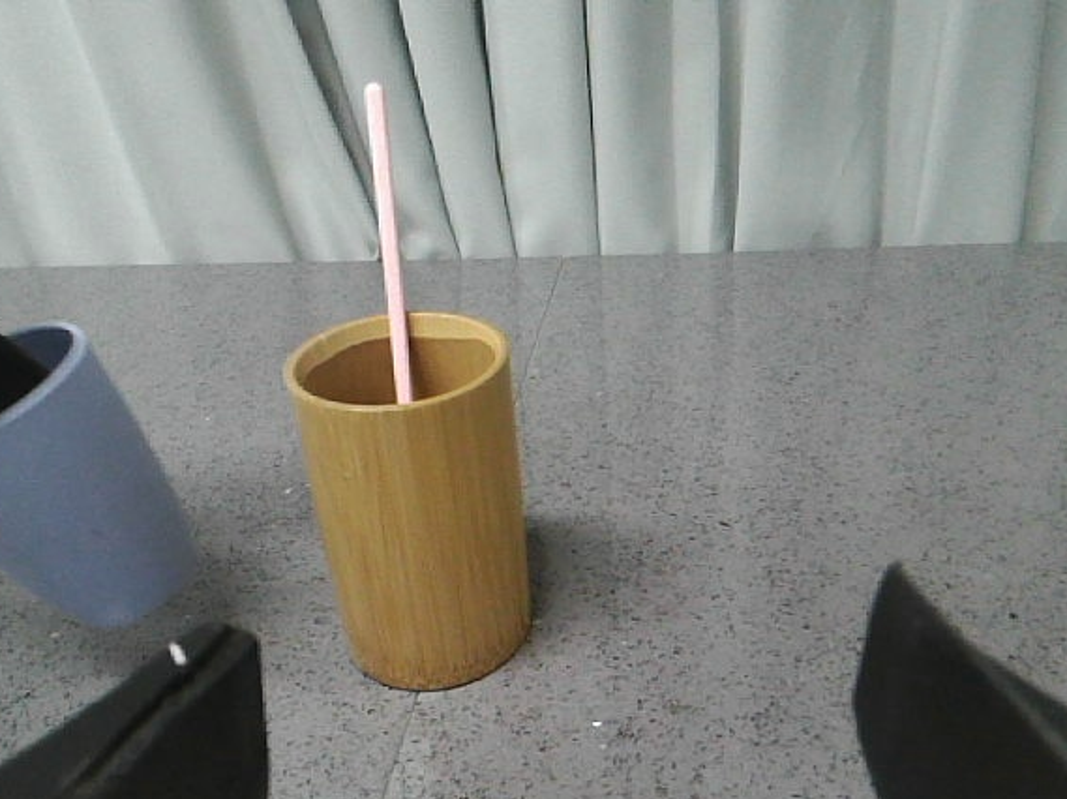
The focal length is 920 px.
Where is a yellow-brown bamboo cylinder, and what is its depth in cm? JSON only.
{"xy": [415, 482], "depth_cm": 31.8}
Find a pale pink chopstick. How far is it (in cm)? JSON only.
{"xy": [377, 113], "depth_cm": 32.7}
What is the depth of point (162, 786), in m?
0.091
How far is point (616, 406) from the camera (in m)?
0.554
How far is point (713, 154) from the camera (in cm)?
71.9
